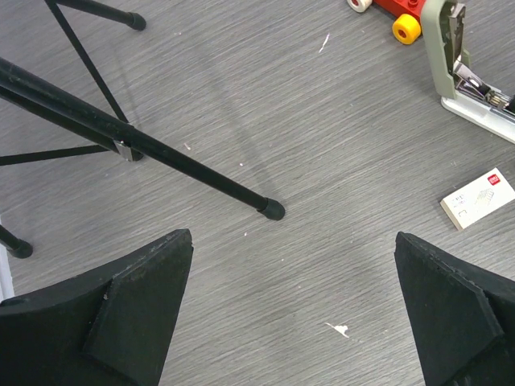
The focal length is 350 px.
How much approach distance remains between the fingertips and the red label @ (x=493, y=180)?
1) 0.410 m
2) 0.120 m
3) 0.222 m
2

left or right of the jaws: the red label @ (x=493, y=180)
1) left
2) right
2

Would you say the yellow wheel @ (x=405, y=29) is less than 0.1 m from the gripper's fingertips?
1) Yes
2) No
2

